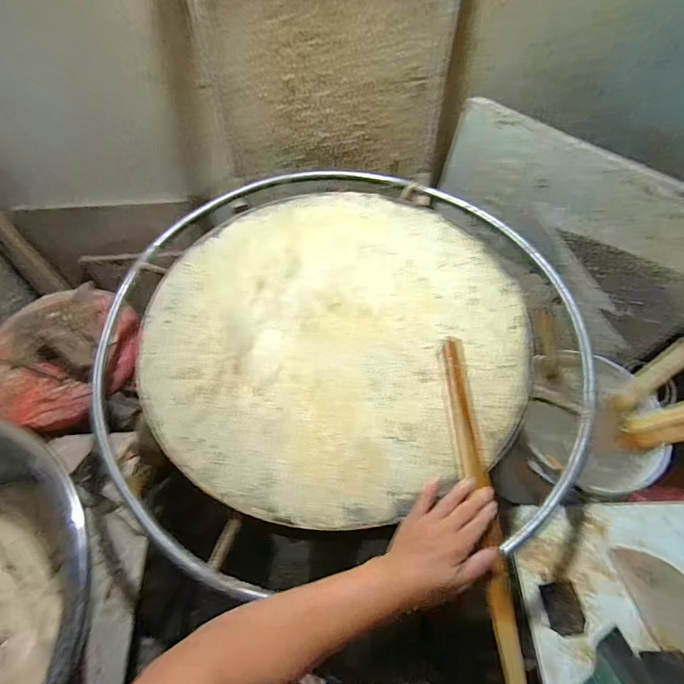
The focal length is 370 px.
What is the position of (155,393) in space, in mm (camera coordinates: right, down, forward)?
(-283, 80, 559)

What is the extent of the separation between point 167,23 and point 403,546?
98.5 cm

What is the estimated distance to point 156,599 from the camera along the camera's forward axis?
0.609 metres

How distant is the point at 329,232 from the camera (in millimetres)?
725

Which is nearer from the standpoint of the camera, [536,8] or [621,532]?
[621,532]

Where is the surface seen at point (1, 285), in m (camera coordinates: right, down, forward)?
(-0.904, -0.148, 0.974)

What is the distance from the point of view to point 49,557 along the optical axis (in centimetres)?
61.4

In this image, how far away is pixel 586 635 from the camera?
0.566 metres

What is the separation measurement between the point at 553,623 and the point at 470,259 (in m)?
0.606

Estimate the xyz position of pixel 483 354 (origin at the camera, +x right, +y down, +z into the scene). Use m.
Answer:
(0.222, 0.021, 0.597)

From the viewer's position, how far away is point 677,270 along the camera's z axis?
29.40 inches

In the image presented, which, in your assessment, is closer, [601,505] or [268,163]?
[601,505]

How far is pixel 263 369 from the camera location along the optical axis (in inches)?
22.93

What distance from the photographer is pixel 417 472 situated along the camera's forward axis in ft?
1.652

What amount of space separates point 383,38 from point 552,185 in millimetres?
452

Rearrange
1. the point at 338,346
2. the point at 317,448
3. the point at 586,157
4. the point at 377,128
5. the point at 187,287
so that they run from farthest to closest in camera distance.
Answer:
the point at 377,128 > the point at 586,157 > the point at 187,287 > the point at 338,346 > the point at 317,448

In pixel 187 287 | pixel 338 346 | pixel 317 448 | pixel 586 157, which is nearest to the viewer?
pixel 317 448

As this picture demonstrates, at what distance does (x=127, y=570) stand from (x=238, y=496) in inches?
12.73

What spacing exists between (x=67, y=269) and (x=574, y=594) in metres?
1.458

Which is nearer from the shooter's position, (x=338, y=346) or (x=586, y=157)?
(x=338, y=346)

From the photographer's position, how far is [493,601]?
0.416 m

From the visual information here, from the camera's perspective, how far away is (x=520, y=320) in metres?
0.626

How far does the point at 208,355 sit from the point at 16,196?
0.814m
